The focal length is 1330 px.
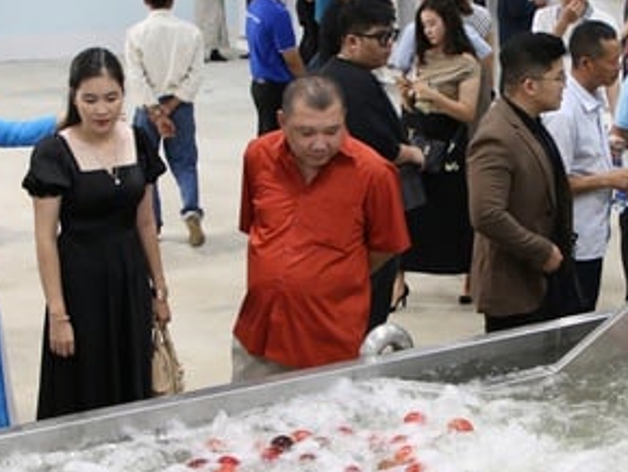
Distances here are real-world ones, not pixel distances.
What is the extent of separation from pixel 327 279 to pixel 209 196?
15.9 feet

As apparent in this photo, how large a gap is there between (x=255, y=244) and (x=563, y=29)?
5.39 m

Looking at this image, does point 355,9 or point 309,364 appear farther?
point 355,9

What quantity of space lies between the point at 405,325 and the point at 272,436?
9.48 ft

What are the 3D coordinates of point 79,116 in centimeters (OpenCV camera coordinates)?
(-66, -33, 374)

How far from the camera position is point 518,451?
298cm

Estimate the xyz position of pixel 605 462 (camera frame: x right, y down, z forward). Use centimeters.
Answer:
(65, 50, 294)

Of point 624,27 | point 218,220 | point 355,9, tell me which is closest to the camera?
point 355,9

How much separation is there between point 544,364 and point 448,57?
7.58 feet

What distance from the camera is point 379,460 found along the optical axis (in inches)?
116

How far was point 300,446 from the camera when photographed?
2.97 meters

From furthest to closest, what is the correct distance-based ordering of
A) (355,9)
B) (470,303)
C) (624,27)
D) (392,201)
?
(624,27) → (470,303) → (355,9) → (392,201)

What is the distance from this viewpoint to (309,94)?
3.43 metres

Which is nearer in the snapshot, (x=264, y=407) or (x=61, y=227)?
(x=264, y=407)

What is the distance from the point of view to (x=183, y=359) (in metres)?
5.44

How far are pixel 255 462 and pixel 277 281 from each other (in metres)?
0.77

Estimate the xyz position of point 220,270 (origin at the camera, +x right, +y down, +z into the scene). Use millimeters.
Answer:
(-472, 176, 6752)

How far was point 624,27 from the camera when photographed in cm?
987

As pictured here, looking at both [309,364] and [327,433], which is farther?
[309,364]

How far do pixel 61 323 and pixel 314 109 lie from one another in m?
0.97

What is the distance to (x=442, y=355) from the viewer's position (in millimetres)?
3394

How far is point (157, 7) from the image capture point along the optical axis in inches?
266

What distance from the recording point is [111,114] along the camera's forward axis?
3688 millimetres
